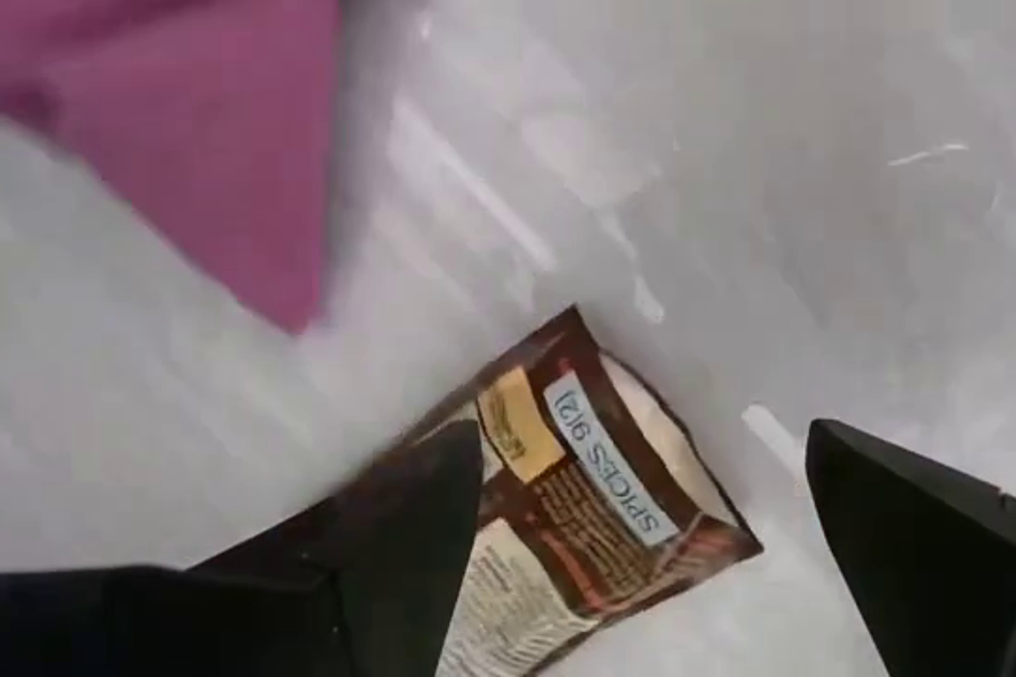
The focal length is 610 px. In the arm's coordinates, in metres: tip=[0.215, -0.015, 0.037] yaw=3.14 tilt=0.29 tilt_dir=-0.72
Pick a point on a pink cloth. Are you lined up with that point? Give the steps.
Pink cloth: at (175, 87)
Where the gripper would land: (678, 386)
Error right in the picture: about -0.105 m
Error up in the picture: about 0.068 m
Picture right, in the arm's axes = (cos(yaw), sin(yaw)) = (cos(3.14), sin(3.14)) = (-1.000, 0.002)
Picture up, in the arm's axes = (-sin(yaw), cos(yaw)) = (-0.002, -1.000)
Move = error right * picture right + error up * picture up = -0.105 * (-1.000, 0.002) + 0.068 * (-0.002, -1.000) = (0.105, -0.068) m
Target = tip + move = (0.215, -0.015) + (0.105, -0.068) = (0.320, -0.083) m
Distance to move = sqrt(0.105^2 + (-0.068)^2) = 0.125 m
Lined up (within 0.02 m)? 0.125 >= 0.02, so no
